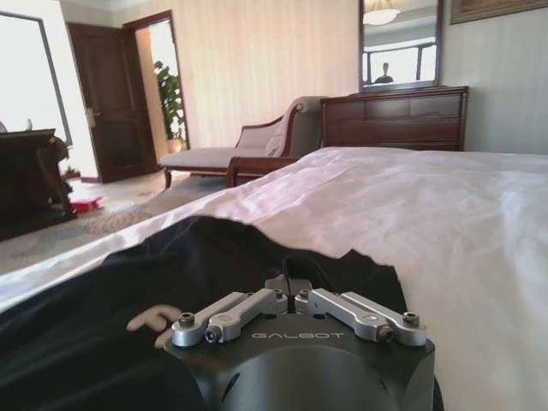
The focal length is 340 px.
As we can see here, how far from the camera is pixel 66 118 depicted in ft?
14.73

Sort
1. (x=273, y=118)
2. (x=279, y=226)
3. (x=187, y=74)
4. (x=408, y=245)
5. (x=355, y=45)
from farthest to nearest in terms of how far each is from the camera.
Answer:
(x=187, y=74)
(x=273, y=118)
(x=355, y=45)
(x=279, y=226)
(x=408, y=245)

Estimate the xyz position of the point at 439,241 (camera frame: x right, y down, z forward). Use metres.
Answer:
(0.252, 0.051, 0.496)

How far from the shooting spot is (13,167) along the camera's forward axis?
2714 mm

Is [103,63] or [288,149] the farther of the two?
[103,63]

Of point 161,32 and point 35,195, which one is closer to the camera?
point 35,195

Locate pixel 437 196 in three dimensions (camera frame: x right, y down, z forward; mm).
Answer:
(354, -24, 707)

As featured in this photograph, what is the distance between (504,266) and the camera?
16.51 inches

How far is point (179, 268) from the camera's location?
0.43 metres

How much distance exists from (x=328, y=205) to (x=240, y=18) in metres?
3.69

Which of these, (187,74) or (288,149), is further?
(187,74)

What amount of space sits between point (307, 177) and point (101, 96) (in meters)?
4.38

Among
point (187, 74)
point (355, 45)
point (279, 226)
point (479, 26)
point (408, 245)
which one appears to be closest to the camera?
point (408, 245)

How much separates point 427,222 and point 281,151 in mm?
2530

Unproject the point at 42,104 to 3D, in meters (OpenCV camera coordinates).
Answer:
(-3.048, -1.378, 4.443)

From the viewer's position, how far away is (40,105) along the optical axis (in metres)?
4.42

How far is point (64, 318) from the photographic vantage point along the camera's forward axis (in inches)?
13.52

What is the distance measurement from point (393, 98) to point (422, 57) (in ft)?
1.89

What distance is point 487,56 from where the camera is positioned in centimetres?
269.0

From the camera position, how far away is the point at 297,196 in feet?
2.51

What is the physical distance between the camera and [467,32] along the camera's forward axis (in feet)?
8.88

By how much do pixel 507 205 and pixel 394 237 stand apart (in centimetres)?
25.3

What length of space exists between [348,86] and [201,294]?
10.866 ft
